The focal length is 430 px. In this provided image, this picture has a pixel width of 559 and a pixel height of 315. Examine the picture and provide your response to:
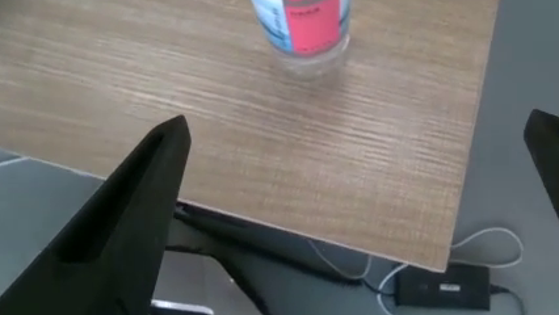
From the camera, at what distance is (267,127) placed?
1.058 feet

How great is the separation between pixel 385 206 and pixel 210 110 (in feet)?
0.482

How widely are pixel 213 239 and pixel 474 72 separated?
81.1 cm

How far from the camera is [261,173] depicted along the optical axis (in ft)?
1.039

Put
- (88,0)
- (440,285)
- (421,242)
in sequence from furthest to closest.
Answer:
(440,285)
(88,0)
(421,242)

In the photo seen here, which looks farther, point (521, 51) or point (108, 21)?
point (521, 51)

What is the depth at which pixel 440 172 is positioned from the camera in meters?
0.298

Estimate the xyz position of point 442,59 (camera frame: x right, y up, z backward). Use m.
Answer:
(0.124, 0.074, -0.313)

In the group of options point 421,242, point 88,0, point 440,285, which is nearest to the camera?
point 421,242

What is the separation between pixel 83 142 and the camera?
1.088 ft

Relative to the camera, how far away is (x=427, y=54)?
0.317 meters

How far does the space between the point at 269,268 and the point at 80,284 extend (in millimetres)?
937

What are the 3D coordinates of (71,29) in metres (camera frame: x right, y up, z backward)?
(-0.162, 0.100, -0.351)

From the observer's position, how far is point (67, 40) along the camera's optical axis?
349 mm

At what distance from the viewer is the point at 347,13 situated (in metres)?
0.253

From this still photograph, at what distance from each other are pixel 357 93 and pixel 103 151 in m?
0.193

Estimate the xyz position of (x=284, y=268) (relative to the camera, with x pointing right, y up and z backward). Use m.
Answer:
(0.013, -0.251, -0.980)

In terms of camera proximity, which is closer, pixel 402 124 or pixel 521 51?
pixel 402 124

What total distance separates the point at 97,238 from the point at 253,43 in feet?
0.877

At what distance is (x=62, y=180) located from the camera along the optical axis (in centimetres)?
103.8

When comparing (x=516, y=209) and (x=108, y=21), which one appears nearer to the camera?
(x=108, y=21)

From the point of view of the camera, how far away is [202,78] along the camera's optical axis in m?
0.334

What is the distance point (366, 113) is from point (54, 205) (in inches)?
36.10
